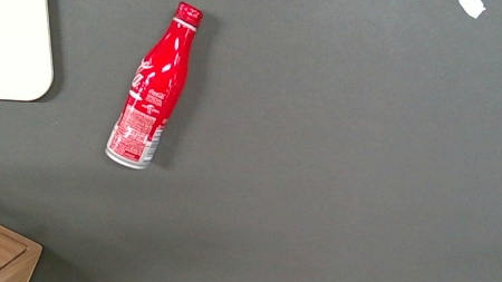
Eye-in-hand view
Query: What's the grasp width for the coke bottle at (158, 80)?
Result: 5.0 centimetres
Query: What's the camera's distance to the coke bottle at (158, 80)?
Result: 45.4 centimetres
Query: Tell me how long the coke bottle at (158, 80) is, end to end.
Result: 18.7 centimetres
